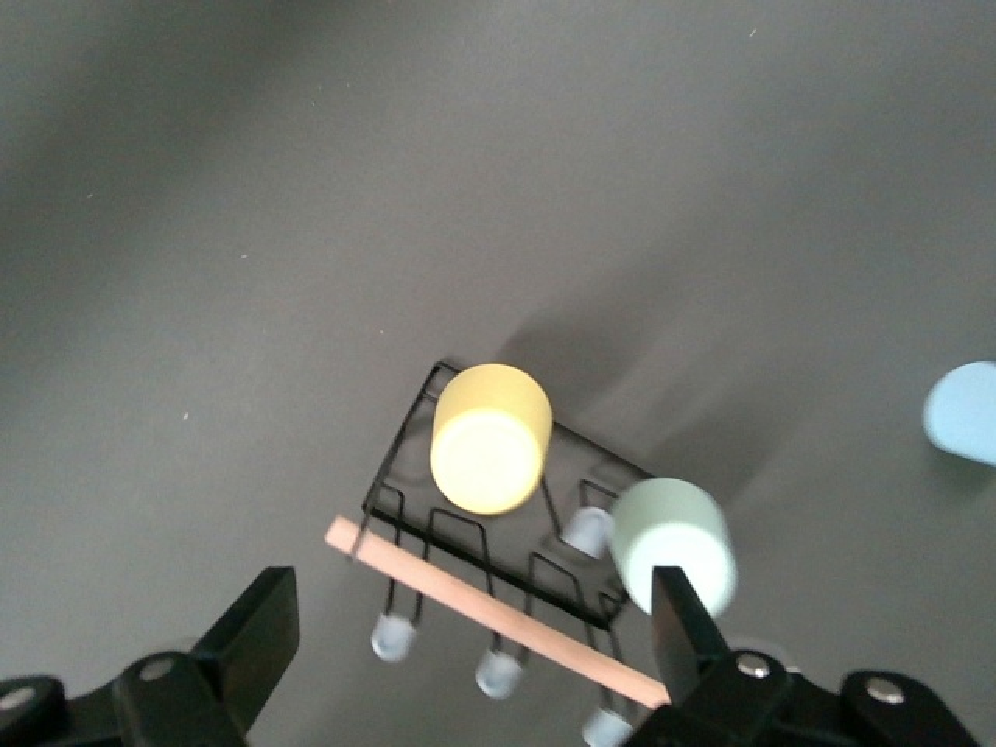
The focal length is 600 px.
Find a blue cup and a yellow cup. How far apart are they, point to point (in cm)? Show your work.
Blue cup: at (965, 413), depth ≈ 44.5 cm
Yellow cup: at (490, 442), depth ≈ 29.9 cm
Difference in the image plane ≈ 35.1 cm
Depth difference = 44.5 − 29.9 = 14.6 cm
Total distance = √(difference in the image plane² + depth difference²) = √(35.1² + 14.6²) = 38.0 cm
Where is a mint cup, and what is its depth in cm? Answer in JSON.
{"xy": [673, 545], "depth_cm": 32.0}
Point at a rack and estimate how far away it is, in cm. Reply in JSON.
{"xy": [399, 486], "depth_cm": 46.9}
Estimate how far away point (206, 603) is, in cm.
48.2
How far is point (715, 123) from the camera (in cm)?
42.6
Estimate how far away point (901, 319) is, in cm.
46.0
